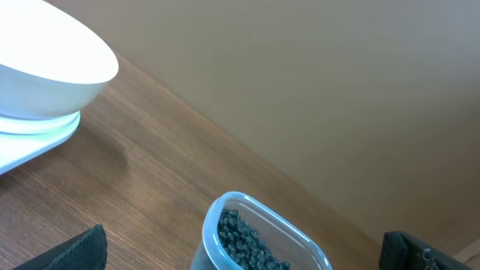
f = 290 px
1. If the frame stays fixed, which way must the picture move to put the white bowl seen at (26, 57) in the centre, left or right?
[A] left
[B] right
[B] right
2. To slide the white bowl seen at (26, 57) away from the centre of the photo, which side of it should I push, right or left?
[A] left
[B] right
[B] right
